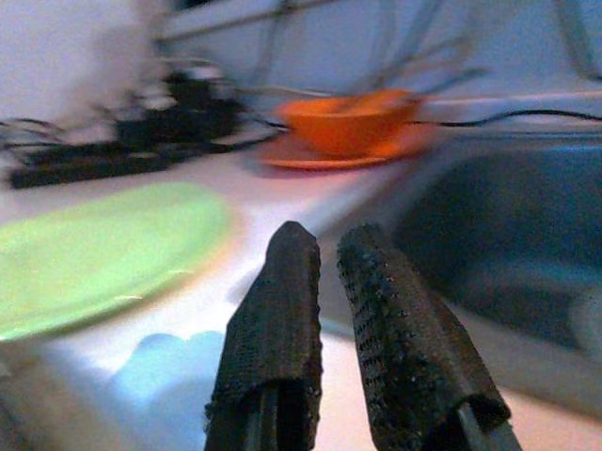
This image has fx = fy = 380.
Distance (the surface at (x=521, y=316), the surface at (x=302, y=267)):
427mm
the surface at (x=302, y=267) camera depth:
80mm
sensor-to-surface at (x=279, y=236) distance:
96mm
camera range to the surface at (x=573, y=329):
386mm
farther one between the surface at (x=521, y=316) and the surface at (x=128, y=347):
the surface at (x=521, y=316)
